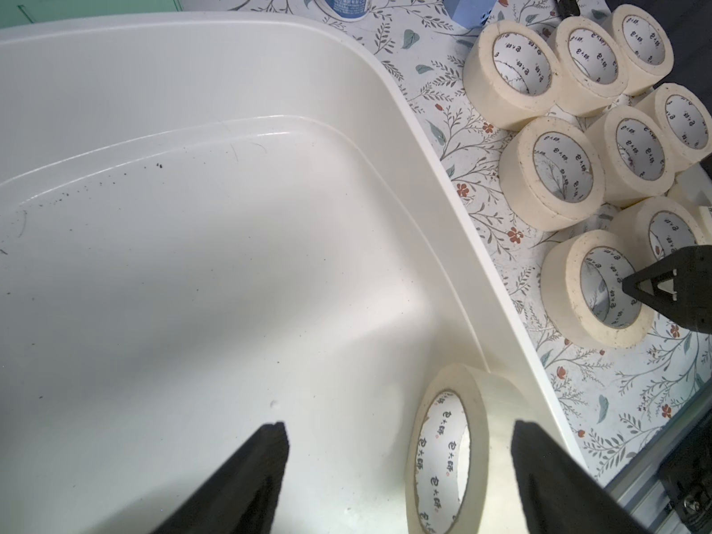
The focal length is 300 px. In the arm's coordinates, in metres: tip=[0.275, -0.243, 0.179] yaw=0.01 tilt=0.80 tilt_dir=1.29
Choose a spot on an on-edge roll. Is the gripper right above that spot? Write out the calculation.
On-edge roll: at (487, 418)
Going straight down, the gripper lands at: (339, 393)
Gap right in the picture ≈ 0.067 m
Gap up in the picture ≈ -0.006 m
Picture right, in the arm's axes = (cos(yaw), sin(yaw)) = (cos(0.01), sin(0.01)) = (1.000, 0.010)
Picture up, in the arm's axes = (-sin(yaw), cos(yaw)) = (-0.010, 1.000)
Move = gap right × picture right + gap up × picture up = 0.067 × (1.000, 0.010) + (-0.006) × (-0.010, 1.000) = (0.067, -0.005) m
New position = tip + move = (0.275, -0.243) + (0.067, -0.005) = (0.342, -0.248) m
Length of the move = √(0.067² + (-0.005)²) = 0.067 m
Lined up (within 0.02 m)? 0.067 ≥ 0.02, so no
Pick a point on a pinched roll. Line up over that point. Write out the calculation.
Pinched roll: at (563, 283)
Going straight down, the gripper lands at: (339, 393)
Gap right in the picture ≈ 0.217 m
Gap up in the picture ≈ 0.092 m
Picture right, in the arm's axes = (cos(yaw), sin(yaw)) = (cos(0.01), sin(0.01)) = (1.000, 0.010)
Picture up, in the arm's axes = (-sin(yaw), cos(yaw)) = (-0.010, 1.000)
Move = gap right × picture right + gap up × picture up = 0.217 × (1.000, 0.010) + 0.092 × (-0.010, 1.000) = (0.216, 0.094) m
New position = tip + move = (0.275, -0.243) + (0.216, 0.094) = (0.491, -0.149) m
Length of the move = √(0.216² + 0.094²) = 0.236 m
Already lined up (within 0.02 m)? 0.236 ≥ 0.02, so no
